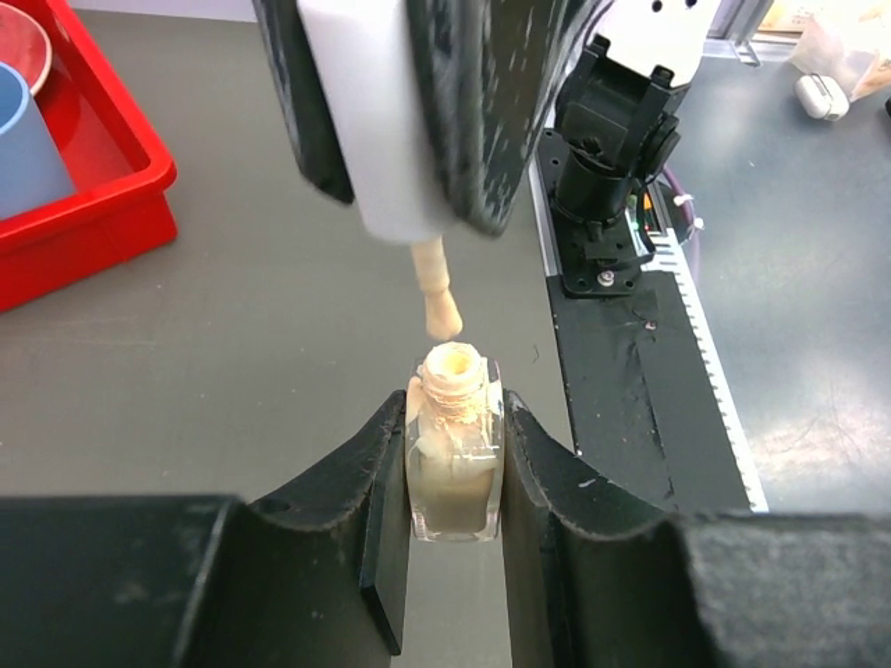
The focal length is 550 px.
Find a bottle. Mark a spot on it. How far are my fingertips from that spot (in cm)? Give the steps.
Where the fingertips would meet: pixel (456, 405), depth ≈ 14.9 cm
Bottle: pixel (455, 402), depth ≈ 10.9 cm
Ahead = object depth - fingertip depth = 10.9 - 14.9 = -4.0 cm
Right of the fingertips ≈ 0.0 cm
Down from the fingertips ≈ -0.6 cm
Straight-line distance = √(ahead² + right² + down²) = √((-4.0)² + 0.0² + (-0.6)²) = 4.0 cm
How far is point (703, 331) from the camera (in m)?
0.440
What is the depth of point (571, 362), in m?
0.413
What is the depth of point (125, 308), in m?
0.396
